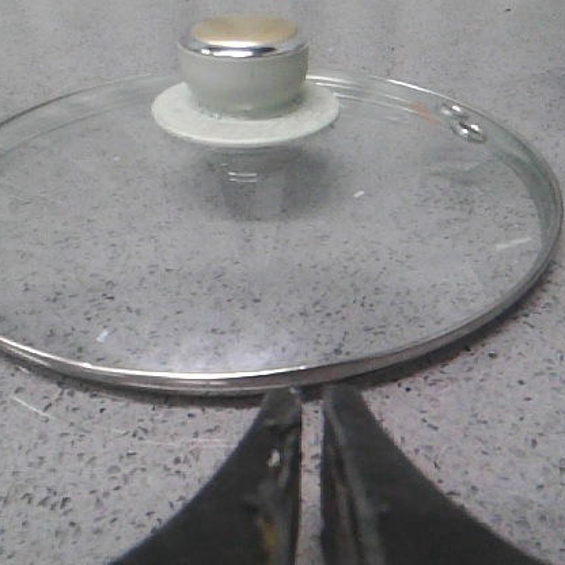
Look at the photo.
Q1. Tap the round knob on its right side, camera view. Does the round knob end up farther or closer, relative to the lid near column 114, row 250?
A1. closer

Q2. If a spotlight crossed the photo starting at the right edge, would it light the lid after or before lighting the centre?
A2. after

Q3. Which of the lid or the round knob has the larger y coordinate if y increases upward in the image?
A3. the round knob

